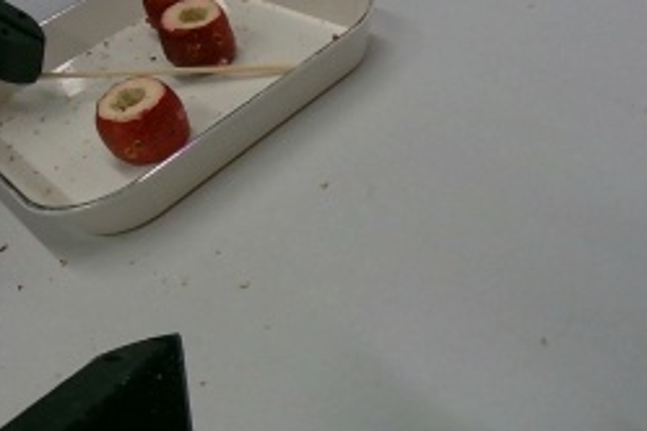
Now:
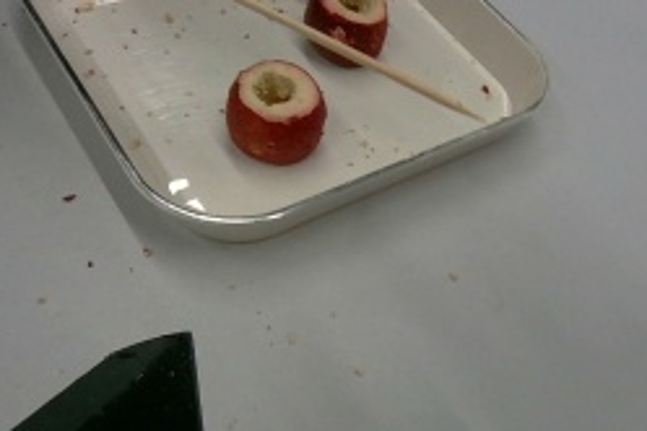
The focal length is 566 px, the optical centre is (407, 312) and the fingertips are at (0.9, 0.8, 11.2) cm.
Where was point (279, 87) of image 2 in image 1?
[132, 97]
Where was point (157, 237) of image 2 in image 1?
[71, 250]
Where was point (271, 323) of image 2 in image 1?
[166, 276]
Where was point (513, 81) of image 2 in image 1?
[350, 17]
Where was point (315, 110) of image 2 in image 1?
[163, 99]
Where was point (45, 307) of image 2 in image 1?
out of view
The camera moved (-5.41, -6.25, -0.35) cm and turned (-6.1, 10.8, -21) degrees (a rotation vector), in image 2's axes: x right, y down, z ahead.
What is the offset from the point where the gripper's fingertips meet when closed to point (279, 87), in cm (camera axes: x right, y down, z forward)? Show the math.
Match in image 1: (132, 97)
Lens distortion: small
With the camera's turn undone = (132, 97) rotated by (6.1, -10.8, 21) degrees = (95, -125)
Parallax in y = -125 - 87 = -212 px
Pixels from centre = -125 - 312 = -437 px
Depth = (focal length * move down - pixels from centre * move ahead) / parallax = (566 * (-6.25) - (-437) * (-0.35)) / (-212) = (-3537.5 - 152.95) / (-212) = -3690.45 / (-212) = 17.4 cm
Right of the camera = (x - centre x) * depth / focal length = (279 - 407) * 17.4 / 566 = -3.9 cm
Down from the camera = (y - centre y) * depth / focal length = (87 - 312) * 17.4 / 566 = -6.9 cm
Offset = (right, down, depth) - fingertips = (-3.9, -6.9, 17.4) - (0.9, 0.8, 11.2) = (-4.8, -7.7, 6.2) cm
Between the fingers? no
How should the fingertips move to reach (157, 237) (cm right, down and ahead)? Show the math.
Match in image 1: (71, 250)
Lens distortion: small
With the camera's turn undone = (71, 250) rotated by (6.1, -10.8, 21) degrees = (-38, 16)
Parallax in y = 16 - 237 = -221 px
Pixels from centre = 16 - 312 = -296 px
Depth = (focal length * move down - pixels from centre * move ahead) / parallax = (566 * (-6.25) - (-296) * (-0.35)) / (-221) = (-3537.5 - 103.6) / (-221) = -3641.1 / (-221) = 16.5 cm
Right of the camera = (x - centre x) * depth / focal length = (157 - 407) * 16.5 / 566 = -7.3 cm
Down from the camera = (y - centre y) * depth / focal length = (237 - 312) * 16.5 / 566 = -2.2 cm
Offset = (right, down, depth) - fingertips = (-7.3, -2.2, 16.5) - (0.9, 0.8, 11.2) = (-8.2, -3.0, 5.3) cm
Between the fingers? no
